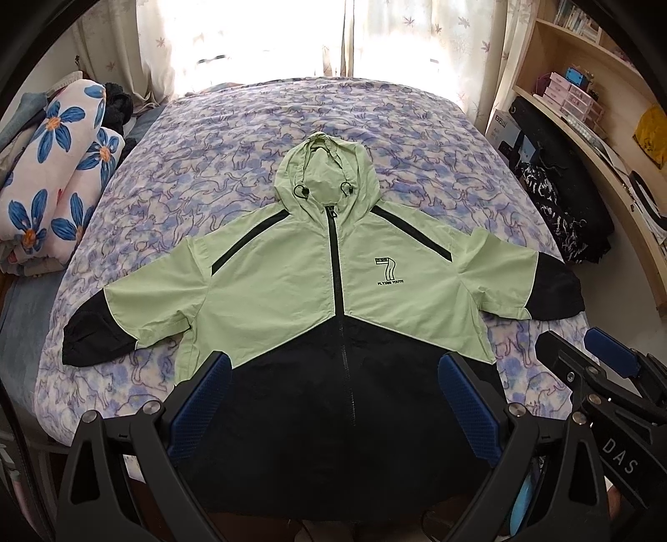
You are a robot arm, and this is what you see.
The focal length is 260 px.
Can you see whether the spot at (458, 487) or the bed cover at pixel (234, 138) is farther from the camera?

Of the two, the spot at (458, 487) and the bed cover at pixel (234, 138), the farther is the bed cover at pixel (234, 138).

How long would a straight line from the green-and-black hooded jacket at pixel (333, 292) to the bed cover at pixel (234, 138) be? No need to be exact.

Between the green-and-black hooded jacket at pixel (333, 292) and the bed cover at pixel (234, 138), the distance is 25 inches.

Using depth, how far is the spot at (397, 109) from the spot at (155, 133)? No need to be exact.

The distance from the spot at (397, 109) to the spot at (155, 133) is 39 inches.

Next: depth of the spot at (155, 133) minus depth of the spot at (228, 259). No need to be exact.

The additional distance from the camera to the spot at (155, 133), beyond the spot at (228, 259), is 11 inches.

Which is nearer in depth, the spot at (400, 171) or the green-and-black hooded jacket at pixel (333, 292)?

Weighing the spot at (400, 171) against the green-and-black hooded jacket at pixel (333, 292) for camera distance, the nearer is the green-and-black hooded jacket at pixel (333, 292).

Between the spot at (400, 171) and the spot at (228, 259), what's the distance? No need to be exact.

The distance from the spot at (400, 171) to the spot at (228, 259) is 19 inches.

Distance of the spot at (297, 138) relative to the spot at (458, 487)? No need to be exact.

The distance of the spot at (458, 487) from the spot at (297, 138) is about 36 inches.

